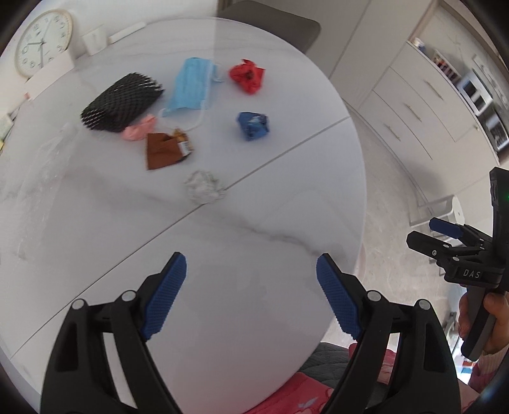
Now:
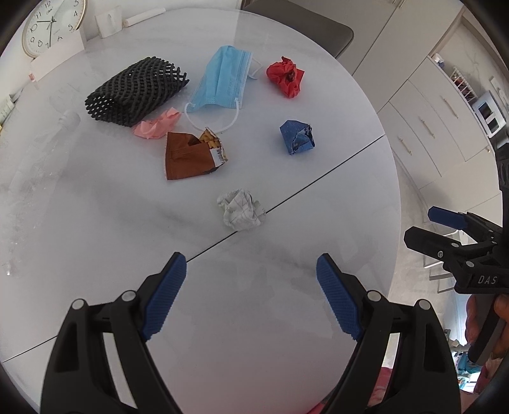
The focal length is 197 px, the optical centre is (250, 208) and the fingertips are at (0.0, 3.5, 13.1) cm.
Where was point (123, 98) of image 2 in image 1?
[111, 110]
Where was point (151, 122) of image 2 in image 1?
[134, 127]
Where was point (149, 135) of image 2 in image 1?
[133, 137]
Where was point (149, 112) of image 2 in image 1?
[132, 119]
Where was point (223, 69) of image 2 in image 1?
[189, 78]
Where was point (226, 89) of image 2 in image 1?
[193, 94]
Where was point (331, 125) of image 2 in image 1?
[289, 113]
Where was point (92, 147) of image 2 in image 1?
[89, 151]
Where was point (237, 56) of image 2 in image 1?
[200, 65]
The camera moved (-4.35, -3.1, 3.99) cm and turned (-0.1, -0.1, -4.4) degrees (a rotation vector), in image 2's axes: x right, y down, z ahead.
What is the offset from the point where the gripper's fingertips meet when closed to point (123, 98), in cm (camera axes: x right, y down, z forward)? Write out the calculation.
Same point in image 1: (111, 110)
Lens distortion: too large to triangulate
Depth ≈ 16.3 cm
Right of the camera ≈ -14.5 cm
Down from the camera ≈ -12.5 cm
From the fingertips = (right, down, depth) − fingertips = (-14.5, -12.5, 16.3) − (0.0, 3.5, 13.1) = (-14.5, -16.0, 3.2) cm
Between the fingers? no
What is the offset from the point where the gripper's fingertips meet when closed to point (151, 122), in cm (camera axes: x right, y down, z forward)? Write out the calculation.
Same point in image 1: (134, 127)
Lens distortion: too large to triangulate
Depth ≈ 18.5 cm
Right of the camera ≈ -11.1 cm
Down from the camera ≈ -9.5 cm
From the fingertips = (right, down, depth) − fingertips = (-11.1, -9.5, 18.5) − (0.0, 3.5, 13.1) = (-11.1, -13.0, 5.4) cm
Between the fingers? no
